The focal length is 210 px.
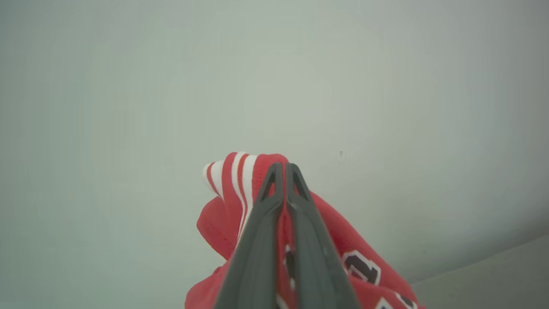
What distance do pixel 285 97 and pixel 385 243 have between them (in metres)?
0.403

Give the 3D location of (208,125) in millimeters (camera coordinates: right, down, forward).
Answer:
(-133, -45, 425)

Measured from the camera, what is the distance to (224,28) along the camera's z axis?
0.390 m

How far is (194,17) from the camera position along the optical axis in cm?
38.6

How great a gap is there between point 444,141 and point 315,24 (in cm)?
35.8

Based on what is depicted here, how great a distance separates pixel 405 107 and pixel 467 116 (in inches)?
5.46

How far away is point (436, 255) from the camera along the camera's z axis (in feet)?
1.604

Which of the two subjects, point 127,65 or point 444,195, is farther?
point 444,195

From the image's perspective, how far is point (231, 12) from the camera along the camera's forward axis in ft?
1.263

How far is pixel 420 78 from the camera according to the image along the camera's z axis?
40.7 centimetres

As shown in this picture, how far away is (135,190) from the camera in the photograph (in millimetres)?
451

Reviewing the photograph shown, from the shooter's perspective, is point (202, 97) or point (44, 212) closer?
point (202, 97)

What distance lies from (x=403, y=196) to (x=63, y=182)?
2.466ft

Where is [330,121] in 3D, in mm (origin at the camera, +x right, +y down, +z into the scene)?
(112, -53, 423)

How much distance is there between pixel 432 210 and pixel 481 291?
0.163 meters

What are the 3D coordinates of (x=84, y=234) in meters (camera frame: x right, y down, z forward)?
(-0.448, 0.206, 0.475)

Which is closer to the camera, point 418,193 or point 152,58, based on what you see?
point 152,58

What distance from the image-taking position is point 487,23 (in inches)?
15.25

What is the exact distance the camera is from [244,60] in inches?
15.79

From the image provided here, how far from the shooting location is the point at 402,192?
0.454 m

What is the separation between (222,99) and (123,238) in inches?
15.64
